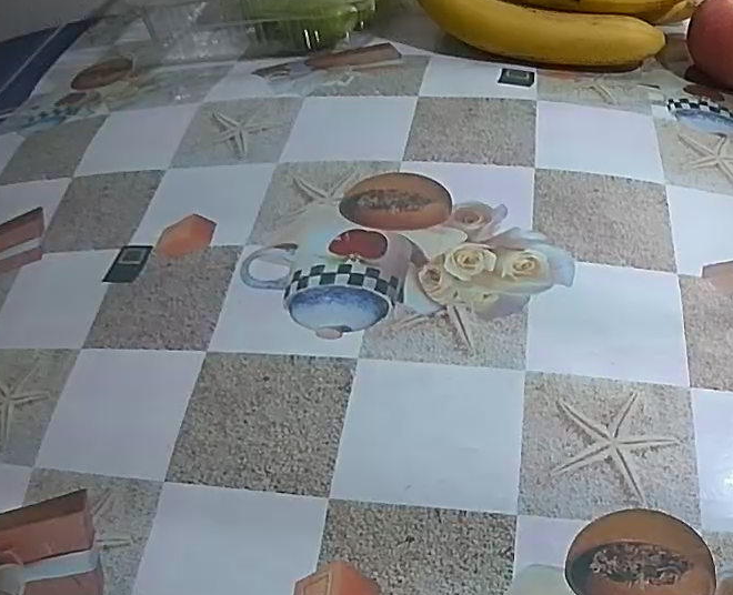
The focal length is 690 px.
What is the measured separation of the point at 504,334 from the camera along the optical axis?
0.902 ft

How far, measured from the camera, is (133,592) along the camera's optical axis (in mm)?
220

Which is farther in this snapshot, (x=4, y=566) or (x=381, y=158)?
(x=381, y=158)

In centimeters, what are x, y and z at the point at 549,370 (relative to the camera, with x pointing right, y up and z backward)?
(7.2, -2.8, -26.1)

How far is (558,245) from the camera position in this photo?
0.304 m

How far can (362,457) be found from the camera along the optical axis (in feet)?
0.803

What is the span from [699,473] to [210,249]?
242mm

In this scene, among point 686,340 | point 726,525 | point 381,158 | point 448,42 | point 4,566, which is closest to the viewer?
point 726,525

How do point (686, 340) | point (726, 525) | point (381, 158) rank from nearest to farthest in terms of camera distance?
point (726, 525) → point (686, 340) → point (381, 158)

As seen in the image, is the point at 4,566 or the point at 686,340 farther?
the point at 686,340

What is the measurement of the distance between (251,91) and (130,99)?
9.3 centimetres

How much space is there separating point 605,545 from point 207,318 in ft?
0.634

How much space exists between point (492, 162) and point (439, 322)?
107 millimetres

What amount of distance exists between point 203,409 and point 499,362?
0.394 feet

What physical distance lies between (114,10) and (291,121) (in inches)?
12.69

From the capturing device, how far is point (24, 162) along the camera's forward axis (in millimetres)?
416

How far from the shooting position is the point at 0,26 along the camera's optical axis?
1.967 feet

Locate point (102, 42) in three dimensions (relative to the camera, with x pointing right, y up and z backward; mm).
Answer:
(-225, 229, -530)

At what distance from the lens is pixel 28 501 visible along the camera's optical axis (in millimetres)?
252

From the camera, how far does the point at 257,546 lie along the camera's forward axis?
22.7 cm

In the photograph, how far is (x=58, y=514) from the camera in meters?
0.246

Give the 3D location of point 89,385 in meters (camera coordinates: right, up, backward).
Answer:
(-0.125, -0.034, -0.287)

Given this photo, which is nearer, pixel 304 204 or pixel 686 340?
pixel 686 340
